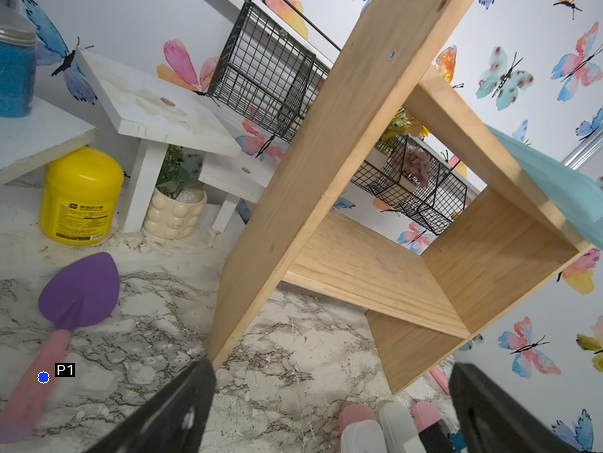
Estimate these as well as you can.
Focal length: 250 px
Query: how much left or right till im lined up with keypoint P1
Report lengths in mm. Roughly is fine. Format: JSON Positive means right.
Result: {"right_mm": -283}
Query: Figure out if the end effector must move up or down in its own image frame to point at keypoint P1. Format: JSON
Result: {"answer": "down"}
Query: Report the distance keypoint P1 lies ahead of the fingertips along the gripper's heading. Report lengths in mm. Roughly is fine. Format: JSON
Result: {"answer_mm": 99}
